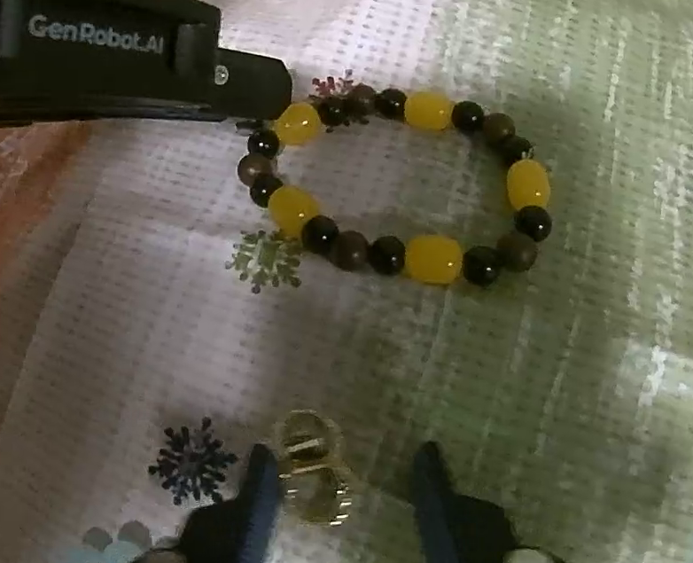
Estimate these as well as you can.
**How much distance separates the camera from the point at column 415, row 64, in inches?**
6.4 inches from the camera.

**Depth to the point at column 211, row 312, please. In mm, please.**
Roughly 142 millimetres from the viewpoint.

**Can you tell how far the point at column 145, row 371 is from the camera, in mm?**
The camera is 138 millimetres from the point at column 145, row 371.

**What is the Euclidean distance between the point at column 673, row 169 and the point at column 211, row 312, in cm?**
Around 13.9 centimetres.

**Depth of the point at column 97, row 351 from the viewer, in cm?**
The camera is 14.3 centimetres from the point at column 97, row 351.

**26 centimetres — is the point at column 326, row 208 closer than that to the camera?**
yes

